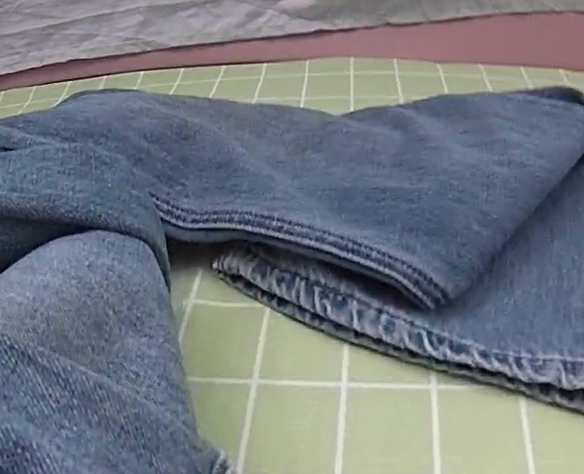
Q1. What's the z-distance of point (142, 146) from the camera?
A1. Close to 31.0 centimeters.

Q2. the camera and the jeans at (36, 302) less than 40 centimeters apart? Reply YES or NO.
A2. YES

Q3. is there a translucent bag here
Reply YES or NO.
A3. NO

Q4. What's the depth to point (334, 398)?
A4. The camera is 24.6 centimeters from point (334, 398).

